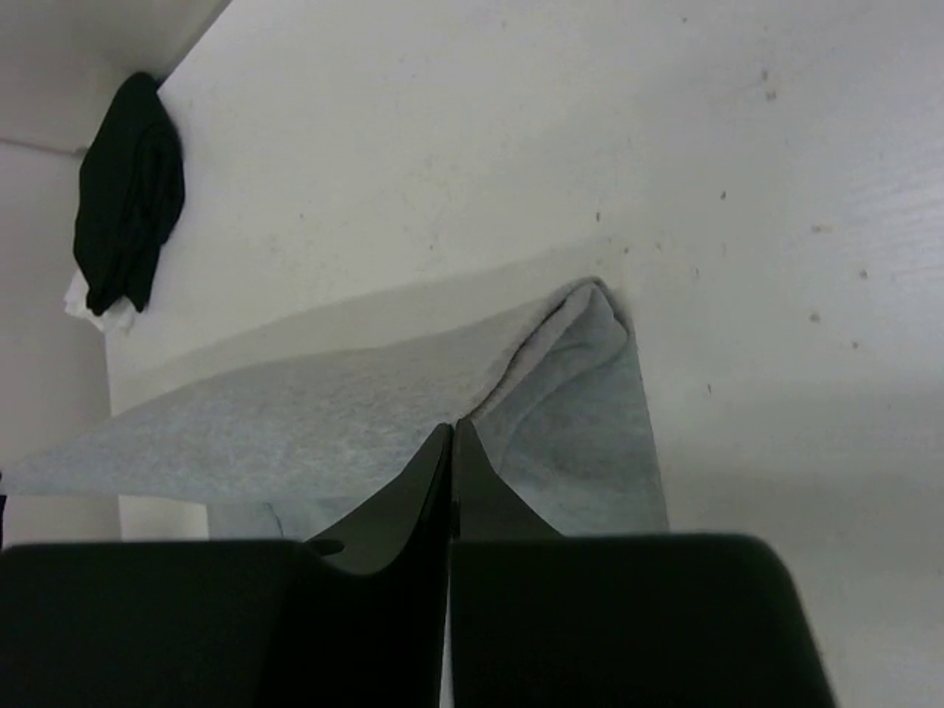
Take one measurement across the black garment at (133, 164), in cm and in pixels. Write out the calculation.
Actual size ≈ 22.2 cm
Opposite edges: (122, 295), (141, 74)
Size in pixels = sqrt((141 - 122)^2 + (295 - 74)^2) = 222 px
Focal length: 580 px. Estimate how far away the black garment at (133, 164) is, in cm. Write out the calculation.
Depth = focal length * actual size / size in pixels = 580 * 22.2 / 222 = 58.0 cm
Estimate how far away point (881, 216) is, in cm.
18.3
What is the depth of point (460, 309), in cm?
30.5
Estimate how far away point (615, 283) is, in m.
0.246
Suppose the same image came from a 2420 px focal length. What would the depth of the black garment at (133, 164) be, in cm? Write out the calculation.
Depth = focal length * actual size / size in pixels = 2420 * 22.2 / 222 = 242.0 cm
